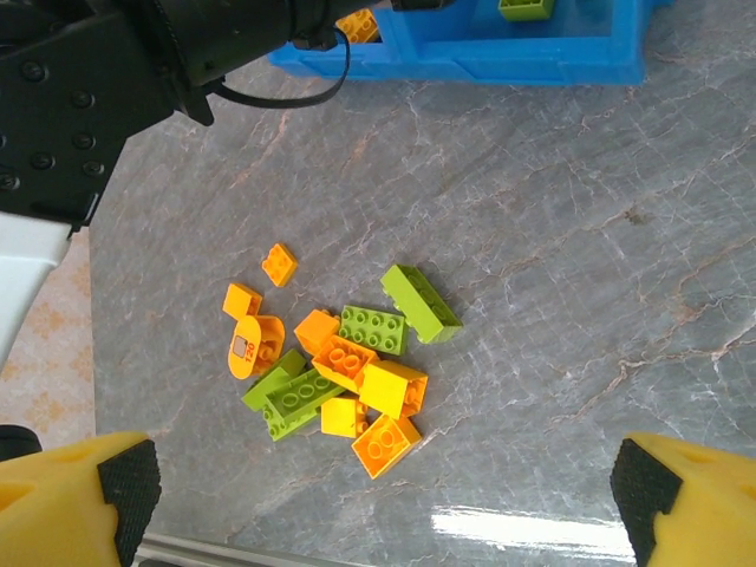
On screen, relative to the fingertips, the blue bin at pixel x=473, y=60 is higher.
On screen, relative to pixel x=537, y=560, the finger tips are higher.
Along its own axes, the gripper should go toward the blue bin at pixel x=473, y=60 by 6 cm right and 7 cm up.
